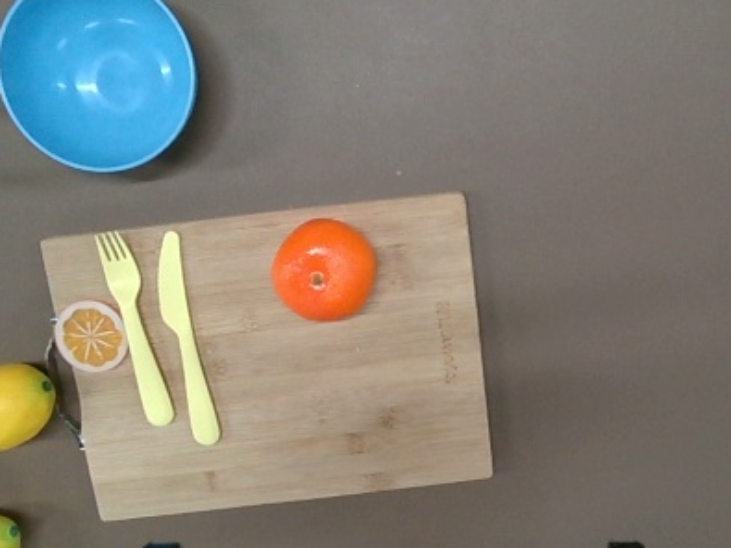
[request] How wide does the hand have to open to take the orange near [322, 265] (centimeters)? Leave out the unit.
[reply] 7.2
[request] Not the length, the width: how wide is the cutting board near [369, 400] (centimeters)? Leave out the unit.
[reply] 32.3
